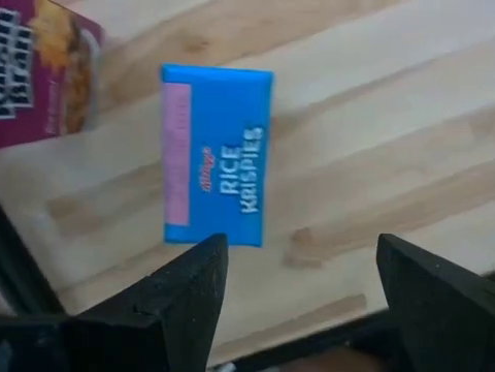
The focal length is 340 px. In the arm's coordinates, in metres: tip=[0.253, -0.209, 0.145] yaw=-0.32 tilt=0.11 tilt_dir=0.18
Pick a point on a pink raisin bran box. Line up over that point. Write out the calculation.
Pink raisin bran box: pixel (21, 45)
Where the gripper would land: (268, 157)
Error right in the picture ≈ -0.118 m
Error up in the picture ≈ 0.069 m
Picture right, in the arm's axes = (cos(yaw), sin(yaw)) = (cos(-0.32), sin(-0.32)) = (0.949, -0.315)
Picture up, in the arm's axes = (-sin(yaw), cos(yaw)) = (0.315, 0.949)
Move = error right × picture right + error up × picture up = -0.118 × (0.949, -0.315) + 0.069 × (0.315, 0.949) = (-0.090, 0.103) m
Goal = tip + move = (0.253, -0.209) + (-0.090, 0.103) = (0.163, -0.106) m
Length of the move = √((-0.090)² + 0.103²) = 0.137 m
Lined up before the move (within 0.02 m)? 0.137 ≥ 0.02, so no
